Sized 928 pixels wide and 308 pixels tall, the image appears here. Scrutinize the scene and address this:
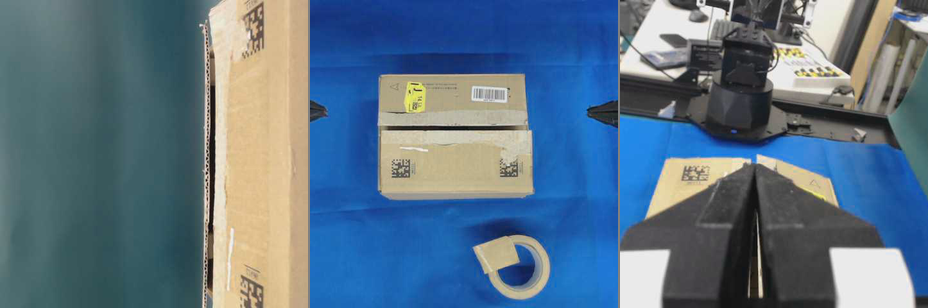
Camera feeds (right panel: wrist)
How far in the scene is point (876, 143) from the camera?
0.919 m

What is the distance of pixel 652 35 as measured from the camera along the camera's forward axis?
1.332m

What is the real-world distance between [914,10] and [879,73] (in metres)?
0.479

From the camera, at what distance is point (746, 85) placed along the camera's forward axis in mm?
774

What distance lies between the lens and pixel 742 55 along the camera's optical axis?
0.721m

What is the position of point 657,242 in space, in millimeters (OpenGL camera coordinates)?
(-20, -15, -69)

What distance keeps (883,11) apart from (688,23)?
4.702 feet

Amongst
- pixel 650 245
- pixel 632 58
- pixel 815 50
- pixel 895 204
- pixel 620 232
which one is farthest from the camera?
pixel 815 50

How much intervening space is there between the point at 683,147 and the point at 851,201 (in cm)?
30.6

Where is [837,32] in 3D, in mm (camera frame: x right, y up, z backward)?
(343, 661, -2287)

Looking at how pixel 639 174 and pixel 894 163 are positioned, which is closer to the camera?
pixel 639 174

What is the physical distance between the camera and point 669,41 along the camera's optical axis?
1302mm

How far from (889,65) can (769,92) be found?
2435mm

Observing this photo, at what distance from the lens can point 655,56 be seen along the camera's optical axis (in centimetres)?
115.2

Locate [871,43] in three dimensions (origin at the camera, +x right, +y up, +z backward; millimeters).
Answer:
(601, 685, -2609)

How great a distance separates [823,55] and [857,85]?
1288mm

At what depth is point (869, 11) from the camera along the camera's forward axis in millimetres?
2181

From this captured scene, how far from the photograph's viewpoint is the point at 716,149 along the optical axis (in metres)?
0.750

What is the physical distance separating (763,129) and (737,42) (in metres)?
0.185

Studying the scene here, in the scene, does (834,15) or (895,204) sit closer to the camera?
(895,204)

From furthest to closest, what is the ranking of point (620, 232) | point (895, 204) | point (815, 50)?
point (815, 50)
point (895, 204)
point (620, 232)

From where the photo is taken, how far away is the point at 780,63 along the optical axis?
1312mm

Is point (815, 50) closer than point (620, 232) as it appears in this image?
No
